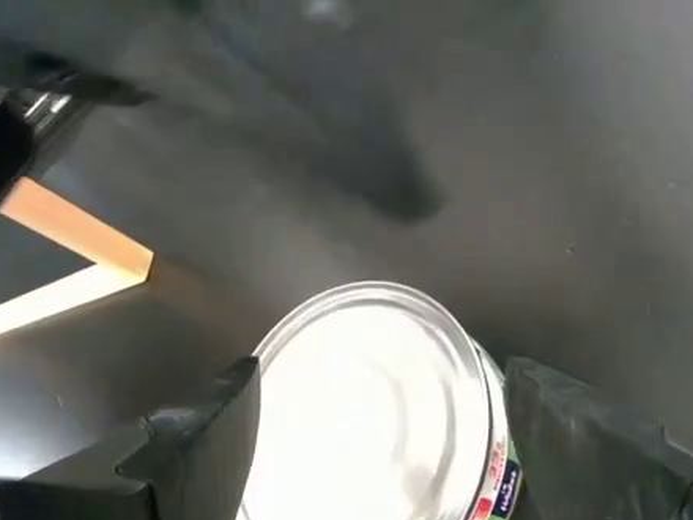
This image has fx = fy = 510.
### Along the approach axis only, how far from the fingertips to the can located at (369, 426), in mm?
21

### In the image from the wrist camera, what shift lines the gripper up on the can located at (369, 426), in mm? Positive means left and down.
3, 28

